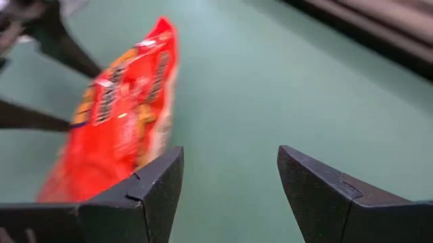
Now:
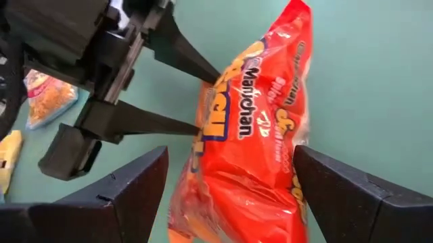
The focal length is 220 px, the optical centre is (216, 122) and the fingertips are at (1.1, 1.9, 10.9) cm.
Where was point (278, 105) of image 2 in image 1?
[139, 100]
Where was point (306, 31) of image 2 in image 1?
[171, 44]
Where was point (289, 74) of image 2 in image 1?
[150, 76]
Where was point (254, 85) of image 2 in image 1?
[118, 82]
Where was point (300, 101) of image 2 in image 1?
[160, 99]
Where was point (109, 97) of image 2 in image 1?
out of view
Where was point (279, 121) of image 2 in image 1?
[140, 114]
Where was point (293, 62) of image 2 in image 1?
[155, 67]
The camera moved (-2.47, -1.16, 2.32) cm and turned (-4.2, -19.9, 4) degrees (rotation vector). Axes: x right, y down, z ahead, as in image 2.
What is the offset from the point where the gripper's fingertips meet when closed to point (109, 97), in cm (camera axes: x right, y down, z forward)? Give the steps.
In image 1: out of view, so can't triangulate
Depth ≈ 16.0 cm
Right of the camera = (x − centre x) × depth ÷ focal length = (109 − 216) × 16.0 ÷ 220 = -7.8 cm
Down from the camera = (y − centre y) × depth ÷ focal length = (97 − 122) × 16.0 ÷ 220 = -1.8 cm
From the fingertips = (right, down, depth) − fingertips = (-7.8, -1.8, 16.0) − (1.1, 1.9, 10.9) = (-8.9, -3.7, 5.1) cm
Between the fingers? no
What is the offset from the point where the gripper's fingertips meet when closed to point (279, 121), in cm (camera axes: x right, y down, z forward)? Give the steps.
In image 1: (140, 114)
Lens distortion: small
Without the rotation = (140, 114) rotated by (4.2, 19.9, -4) degrees = (218, 101)
Disparity in x = 218 − 279 = -61 px
Pixels from centre = 218 − 216 = 2 px
Depth = (focal length × move right − pixels from centre × move ahead) ÷ disparity = (220 × (-2.47) − 2 × 2.32) ÷ (-61) = (-543.4 − 4.64) ÷ (-61) = -548.04 ÷ (-61) = 9.0 cm
Right of the camera = (x − centre x) × depth ÷ focal length = (279 − 216) × 9.0 ÷ 220 = 2.6 cm
Down from the camera = (y − centre y) × depth ÷ focal length = (121 − 122) × 9.0 ÷ 220 = 0.0 cm
From the fingertips = (right, down, depth) − fingertips = (2.6, 0.0, 9.0) − (1.1, 1.9, 10.9) = (1.5, -1.9, -1.9) cm
Between the fingers? no
